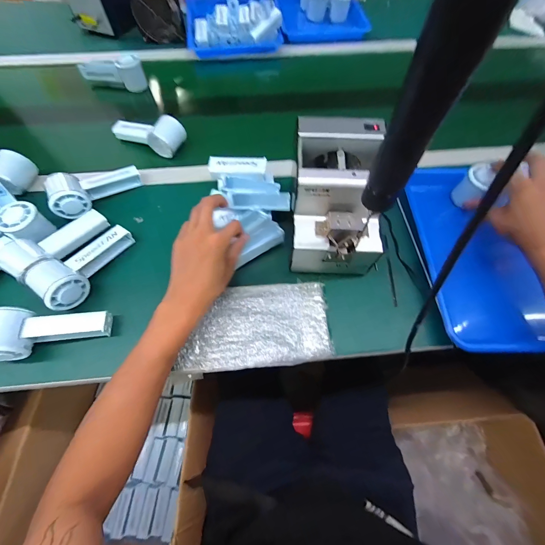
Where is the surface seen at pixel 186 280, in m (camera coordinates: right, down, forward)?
(-0.108, 0.010, 0.331)

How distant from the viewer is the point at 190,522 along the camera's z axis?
0.545 meters

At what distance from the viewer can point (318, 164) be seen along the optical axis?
1.329ft

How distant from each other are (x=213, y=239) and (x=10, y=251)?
32.0 cm

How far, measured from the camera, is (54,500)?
0.253 meters

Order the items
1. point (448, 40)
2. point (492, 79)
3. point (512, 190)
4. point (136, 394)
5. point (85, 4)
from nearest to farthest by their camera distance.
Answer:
point (448, 40) → point (136, 394) → point (512, 190) → point (85, 4) → point (492, 79)

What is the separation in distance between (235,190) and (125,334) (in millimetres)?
313

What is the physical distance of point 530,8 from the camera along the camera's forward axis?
0.857m

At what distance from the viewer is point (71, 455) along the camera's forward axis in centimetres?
27.5

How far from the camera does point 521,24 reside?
833mm

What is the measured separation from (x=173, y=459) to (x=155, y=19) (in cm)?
121.2

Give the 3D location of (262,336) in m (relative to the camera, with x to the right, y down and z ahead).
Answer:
(-0.015, 0.093, 0.381)

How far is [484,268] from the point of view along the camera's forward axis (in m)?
0.431

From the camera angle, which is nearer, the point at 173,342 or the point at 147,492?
the point at 173,342

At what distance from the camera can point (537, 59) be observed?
0.871 metres

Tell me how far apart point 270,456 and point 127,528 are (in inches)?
20.61

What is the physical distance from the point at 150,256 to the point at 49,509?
0.350 metres

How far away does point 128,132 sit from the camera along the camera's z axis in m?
0.556

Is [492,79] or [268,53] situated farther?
[492,79]

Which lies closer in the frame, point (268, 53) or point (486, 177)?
point (486, 177)

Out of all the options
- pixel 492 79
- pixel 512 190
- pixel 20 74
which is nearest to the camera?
pixel 512 190

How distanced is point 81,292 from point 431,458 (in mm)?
1039

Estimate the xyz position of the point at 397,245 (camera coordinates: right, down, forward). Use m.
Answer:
(0.214, -0.046, 0.452)
